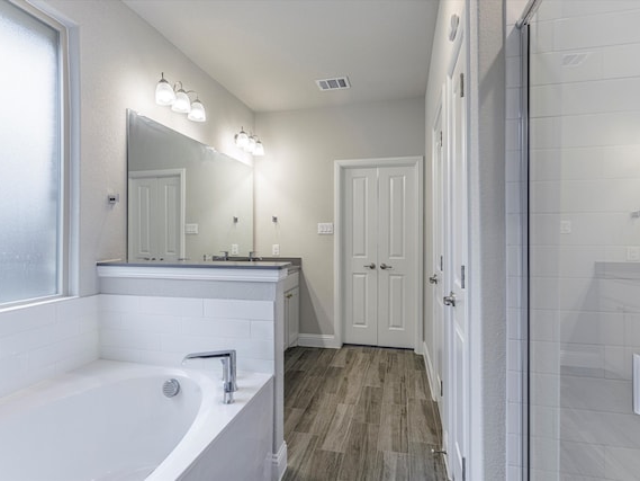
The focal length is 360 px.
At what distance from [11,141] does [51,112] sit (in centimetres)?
28

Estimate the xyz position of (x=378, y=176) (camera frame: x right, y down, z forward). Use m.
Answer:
(0.63, -0.69, 3.86)

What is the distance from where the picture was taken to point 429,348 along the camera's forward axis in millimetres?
3094

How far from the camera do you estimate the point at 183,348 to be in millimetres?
1859

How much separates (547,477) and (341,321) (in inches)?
114

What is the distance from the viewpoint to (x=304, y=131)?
398 cm

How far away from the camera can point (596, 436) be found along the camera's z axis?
957mm

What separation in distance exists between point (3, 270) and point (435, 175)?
8.36ft

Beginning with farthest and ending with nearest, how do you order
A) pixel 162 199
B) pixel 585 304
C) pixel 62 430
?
pixel 162 199 → pixel 62 430 → pixel 585 304

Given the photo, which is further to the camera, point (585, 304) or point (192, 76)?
point (192, 76)

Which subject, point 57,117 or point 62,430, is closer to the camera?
point 62,430

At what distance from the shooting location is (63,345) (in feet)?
5.77

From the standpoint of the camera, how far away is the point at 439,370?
95.8 inches

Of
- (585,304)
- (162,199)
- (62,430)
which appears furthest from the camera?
(162,199)

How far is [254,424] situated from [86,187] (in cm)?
149

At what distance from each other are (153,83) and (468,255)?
2.34m

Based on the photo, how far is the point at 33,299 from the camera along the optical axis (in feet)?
5.54

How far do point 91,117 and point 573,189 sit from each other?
2.22m

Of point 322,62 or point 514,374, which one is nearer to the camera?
point 514,374

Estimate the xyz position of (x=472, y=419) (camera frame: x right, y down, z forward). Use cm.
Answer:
(50, 58, 117)

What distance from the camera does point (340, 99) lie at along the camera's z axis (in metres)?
3.75

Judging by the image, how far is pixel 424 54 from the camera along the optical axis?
2833 mm

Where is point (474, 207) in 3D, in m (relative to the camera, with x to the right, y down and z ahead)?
(0.50, -0.11, 1.16)
